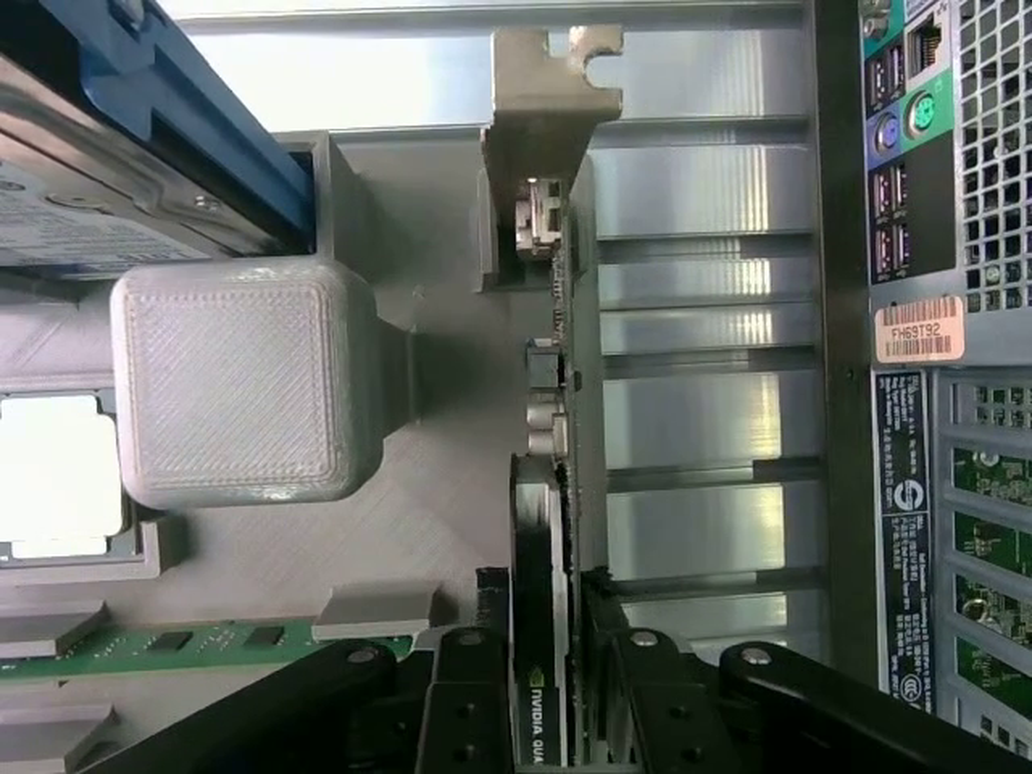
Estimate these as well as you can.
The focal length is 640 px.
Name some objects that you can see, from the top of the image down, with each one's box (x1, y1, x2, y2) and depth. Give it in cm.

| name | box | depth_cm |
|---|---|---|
| gray plastic block | [111, 256, 384, 510] | 7.1 |
| gray plastic block | [313, 580, 448, 642] | 20.0 |
| gray plastic block | [0, 601, 106, 660] | 19.1 |
| green memory module | [0, 619, 411, 682] | 19.6 |

